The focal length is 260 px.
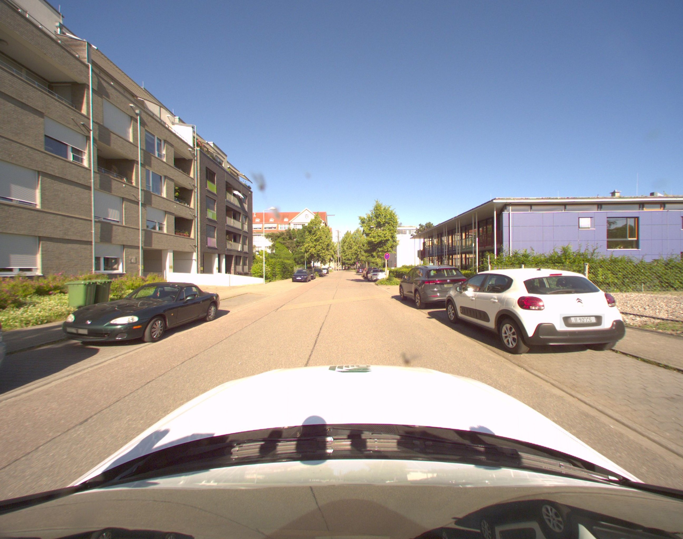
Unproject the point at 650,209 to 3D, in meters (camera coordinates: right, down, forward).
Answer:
(26.12, -5.01, 21.95)

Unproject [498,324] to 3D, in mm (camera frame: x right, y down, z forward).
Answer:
(2990, 1099, 5010)

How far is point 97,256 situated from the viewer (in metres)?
15.2

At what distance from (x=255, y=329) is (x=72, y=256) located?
14.2m

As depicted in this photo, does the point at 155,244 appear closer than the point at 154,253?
Yes

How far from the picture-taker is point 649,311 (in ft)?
22.8

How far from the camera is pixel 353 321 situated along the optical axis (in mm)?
7343

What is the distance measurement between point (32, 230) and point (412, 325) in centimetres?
1742

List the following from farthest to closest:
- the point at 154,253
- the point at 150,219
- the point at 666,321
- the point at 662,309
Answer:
the point at 154,253, the point at 150,219, the point at 662,309, the point at 666,321

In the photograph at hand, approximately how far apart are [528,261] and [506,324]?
370 inches

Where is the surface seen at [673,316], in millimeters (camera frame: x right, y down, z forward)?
(8102, 1192, 6327)

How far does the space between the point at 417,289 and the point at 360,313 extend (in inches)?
112

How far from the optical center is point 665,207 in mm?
22069

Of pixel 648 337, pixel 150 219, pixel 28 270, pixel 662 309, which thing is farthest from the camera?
pixel 150 219

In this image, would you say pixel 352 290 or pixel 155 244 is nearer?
pixel 352 290

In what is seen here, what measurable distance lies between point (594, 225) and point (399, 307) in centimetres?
2300

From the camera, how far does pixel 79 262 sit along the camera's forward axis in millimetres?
14038

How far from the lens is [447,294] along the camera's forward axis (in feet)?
24.2

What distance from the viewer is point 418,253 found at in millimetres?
47947

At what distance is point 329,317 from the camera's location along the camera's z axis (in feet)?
26.2

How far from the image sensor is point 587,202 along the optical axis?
71.8ft

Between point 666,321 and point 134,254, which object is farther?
point 134,254

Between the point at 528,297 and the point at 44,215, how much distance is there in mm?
19644
